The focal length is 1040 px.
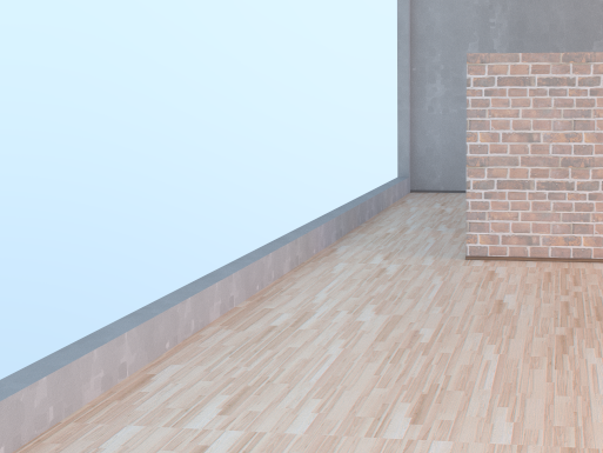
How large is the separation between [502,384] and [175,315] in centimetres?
117

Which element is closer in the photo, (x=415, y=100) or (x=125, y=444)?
(x=125, y=444)

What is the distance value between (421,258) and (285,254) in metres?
0.82

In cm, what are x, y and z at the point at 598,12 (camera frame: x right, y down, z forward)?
(248, -179, 847)

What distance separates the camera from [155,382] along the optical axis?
125 inches

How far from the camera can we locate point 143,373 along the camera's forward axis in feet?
10.7

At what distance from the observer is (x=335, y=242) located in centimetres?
602

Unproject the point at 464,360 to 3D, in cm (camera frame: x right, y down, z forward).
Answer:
(52, 43, 333)

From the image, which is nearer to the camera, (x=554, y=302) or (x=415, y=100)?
(x=554, y=302)

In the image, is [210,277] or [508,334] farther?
[210,277]

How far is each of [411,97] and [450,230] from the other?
2694 millimetres

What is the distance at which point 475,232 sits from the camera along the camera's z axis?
531 centimetres

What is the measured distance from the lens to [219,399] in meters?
2.98

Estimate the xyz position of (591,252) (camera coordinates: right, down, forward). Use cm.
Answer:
(147, 13, 518)

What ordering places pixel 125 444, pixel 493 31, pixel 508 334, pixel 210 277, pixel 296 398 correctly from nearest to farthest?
pixel 125 444
pixel 296 398
pixel 508 334
pixel 210 277
pixel 493 31

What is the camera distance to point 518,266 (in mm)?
5103

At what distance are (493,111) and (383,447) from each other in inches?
118

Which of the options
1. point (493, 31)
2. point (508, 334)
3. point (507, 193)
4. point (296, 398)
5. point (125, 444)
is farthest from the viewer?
point (493, 31)

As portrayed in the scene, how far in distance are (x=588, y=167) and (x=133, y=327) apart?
2759mm

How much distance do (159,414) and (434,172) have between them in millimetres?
6392

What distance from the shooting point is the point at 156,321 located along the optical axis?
11.3 ft

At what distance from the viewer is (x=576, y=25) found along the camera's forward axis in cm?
853

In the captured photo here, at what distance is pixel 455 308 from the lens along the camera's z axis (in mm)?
4130
